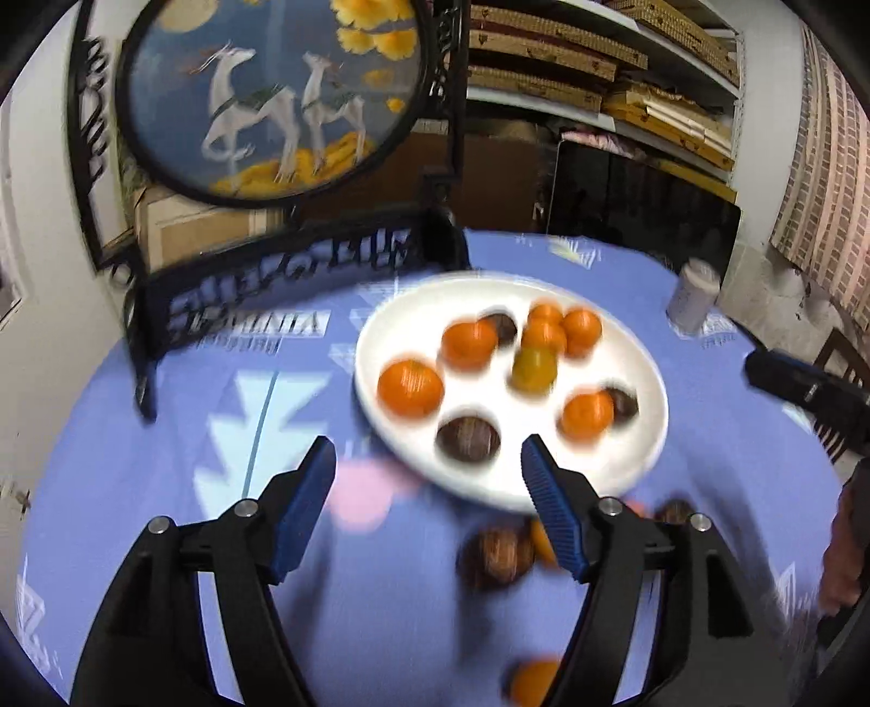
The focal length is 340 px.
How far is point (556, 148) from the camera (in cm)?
88.7
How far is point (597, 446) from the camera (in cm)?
21.9
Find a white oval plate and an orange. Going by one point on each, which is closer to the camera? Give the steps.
White oval plate: pixel (409, 325), depth ~ 29.6 cm
Orange: pixel (409, 384), depth ~ 21.2 cm
Compare the depths: 21.2 < 29.6
Closer to the camera: orange
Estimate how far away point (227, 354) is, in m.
0.275
